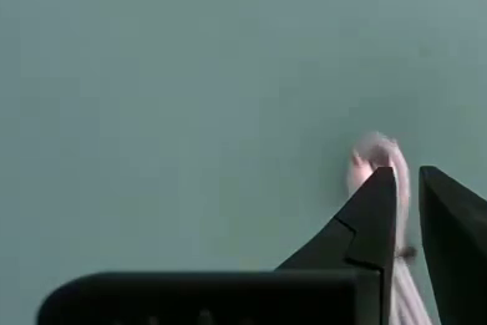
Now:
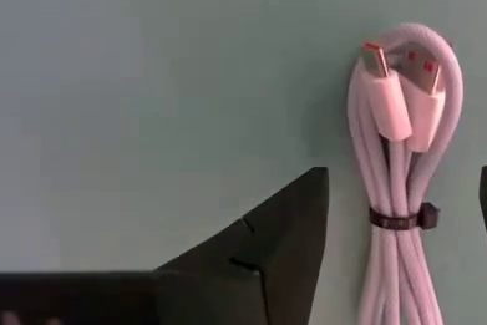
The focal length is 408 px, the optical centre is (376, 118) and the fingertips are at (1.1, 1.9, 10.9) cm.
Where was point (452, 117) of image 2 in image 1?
[404, 182]
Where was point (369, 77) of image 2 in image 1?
[355, 167]
